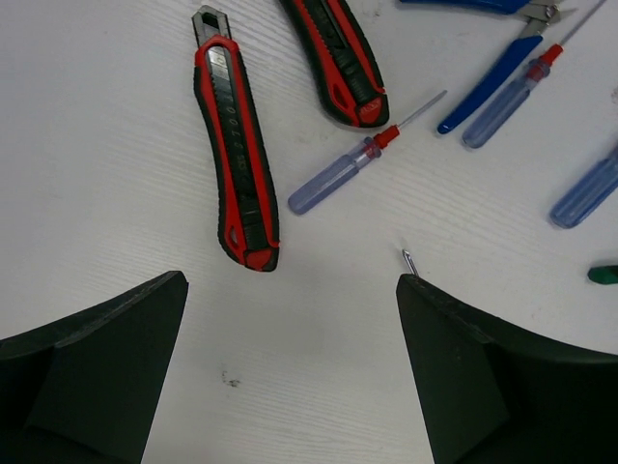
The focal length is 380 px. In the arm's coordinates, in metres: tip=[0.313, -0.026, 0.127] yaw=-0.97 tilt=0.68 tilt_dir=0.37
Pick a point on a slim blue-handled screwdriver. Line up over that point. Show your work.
Slim blue-handled screwdriver: at (343, 179)
Where the gripper would land: (268, 231)
Gap right in the image ≈ 0.050 m
Gap up in the image ≈ 0.032 m
Image right, in the arm's axes = (cos(yaw), sin(yaw)) = (cos(-0.97), sin(-0.97)) = (0.565, -0.825)
Image up, in the arm's axes = (-sin(yaw), cos(yaw)) = (0.825, 0.565)
Move = gap right · image right + gap up · image up = 0.050 · (0.565, -0.825) + 0.032 · (0.825, 0.565) = (0.055, -0.023) m
Goal = tip + move = (0.313, -0.026) + (0.055, -0.023) = (0.368, -0.049) m
Distance to move = √(0.055² + (-0.023)²) = 0.060 m
Already lined up (within 0.02 m)? 0.060 ≥ 0.02, so no
